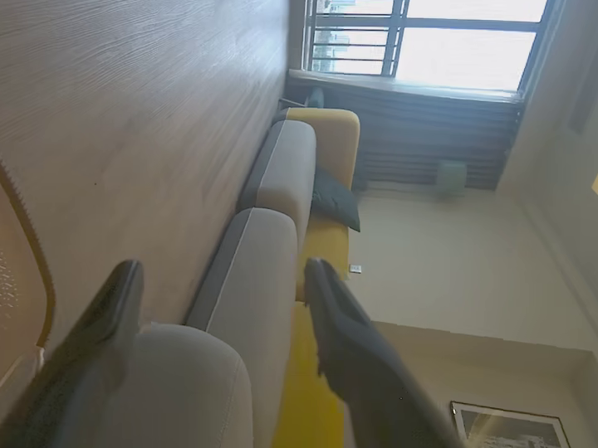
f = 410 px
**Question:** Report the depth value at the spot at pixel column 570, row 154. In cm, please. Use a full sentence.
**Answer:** The spot at pixel column 570, row 154 has a depth from the camera of 353cm.

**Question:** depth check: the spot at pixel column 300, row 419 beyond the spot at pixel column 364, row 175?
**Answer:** No.

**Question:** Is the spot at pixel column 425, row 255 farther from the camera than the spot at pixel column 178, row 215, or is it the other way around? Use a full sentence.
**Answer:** In this photo, of the spot at pixel column 425, row 255 and the spot at pixel column 178, row 215, the more distant one is the spot at pixel column 425, row 255.

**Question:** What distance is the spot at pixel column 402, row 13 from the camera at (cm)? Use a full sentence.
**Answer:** The spot at pixel column 402, row 13 lies at roughly 367cm from the camera.

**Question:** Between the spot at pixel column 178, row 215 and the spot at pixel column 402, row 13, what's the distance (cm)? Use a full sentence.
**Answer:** The distance from the spot at pixel column 178, row 215 to the spot at pixel column 402, row 13 is 326cm.

